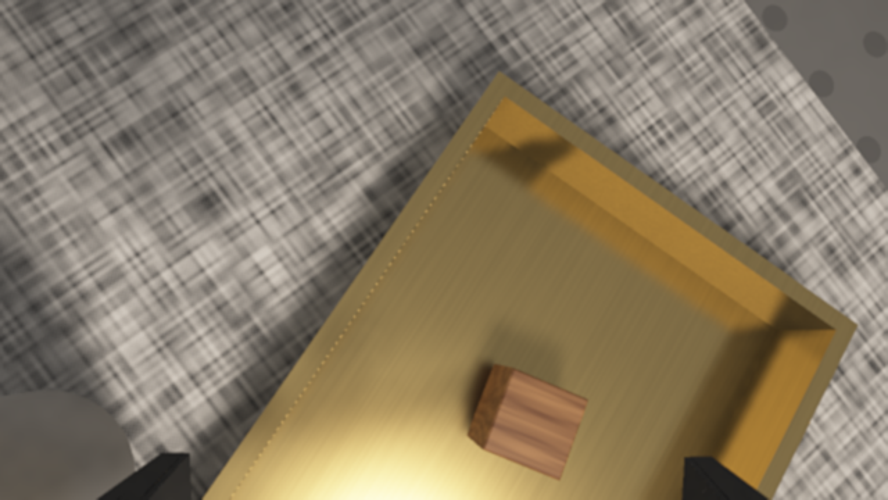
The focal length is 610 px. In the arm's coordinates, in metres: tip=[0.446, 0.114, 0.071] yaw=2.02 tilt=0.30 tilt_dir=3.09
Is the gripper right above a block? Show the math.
Block: at (527, 421)
Where the gripper would land: (394, 408)
Error right in the picture ~ 0.045 m
Error up in the picture ~ -0.002 m
Picture right, in the arm's axes = (cos(yaw), sin(yaw)) = (cos(2.02), sin(2.02)) = (-0.434, 0.901)
Picture up, in the arm's axes = (-sin(yaw), cos(yaw)) = (-0.901, -0.434)
Move = error right * picture right + error up * picture up = 0.045 * (-0.434, 0.901) + (-0.002) * (-0.901, -0.434) = (-0.018, 0.041) m
Target = tip + move = (0.446, 0.114) + (-0.018, 0.041) = (0.428, 0.155) m
Length of the move = sqrt((-0.018)**2 + 0.041**2) = 0.045 m
Lined up (within 0.02 m)? 0.045 >= 0.02, so no
